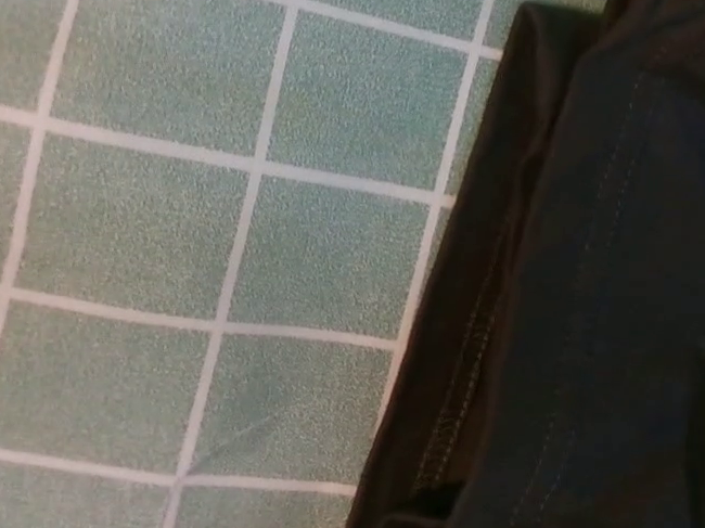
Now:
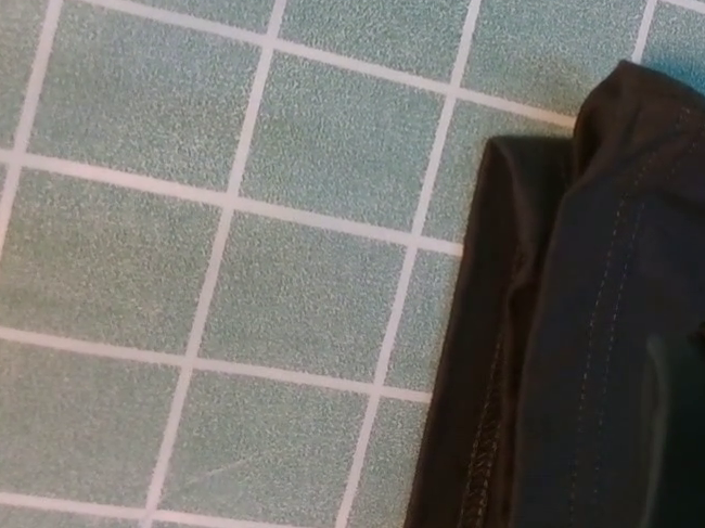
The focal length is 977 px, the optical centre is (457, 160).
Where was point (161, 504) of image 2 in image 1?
[191, 470]
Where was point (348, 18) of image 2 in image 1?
out of view
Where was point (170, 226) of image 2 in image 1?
[198, 192]
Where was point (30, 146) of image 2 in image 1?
[54, 110]
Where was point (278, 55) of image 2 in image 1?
[303, 15]
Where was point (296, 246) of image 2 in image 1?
[323, 207]
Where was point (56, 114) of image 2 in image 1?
[79, 76]
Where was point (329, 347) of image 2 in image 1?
[357, 307]
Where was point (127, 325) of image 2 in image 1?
[156, 286]
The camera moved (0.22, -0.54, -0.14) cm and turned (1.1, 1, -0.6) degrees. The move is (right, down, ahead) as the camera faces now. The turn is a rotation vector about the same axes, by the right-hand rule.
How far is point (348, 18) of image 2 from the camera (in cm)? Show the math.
Match in image 1: out of view, so can't triangulate
Depth ≈ 24.2 cm
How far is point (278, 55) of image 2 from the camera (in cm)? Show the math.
Match in image 1: (303, 15)
Lens distortion: small
With the camera's turn undone = (303, 15) rotated by (-1.1, -1, 0.6) degrees = (287, 32)
Parallax in y = 32 - 55 = -23 px
Pixels from centre = 32 - 160 = -128 px
Depth = (focal length * move down - pixels from centre * move ahead) / parallax = (977 * (-0.54) - (-128) * (-0.14)) / (-23) = (-527.58 - 17.92) / (-23) = -545.5 / (-23) = 23.7 cm
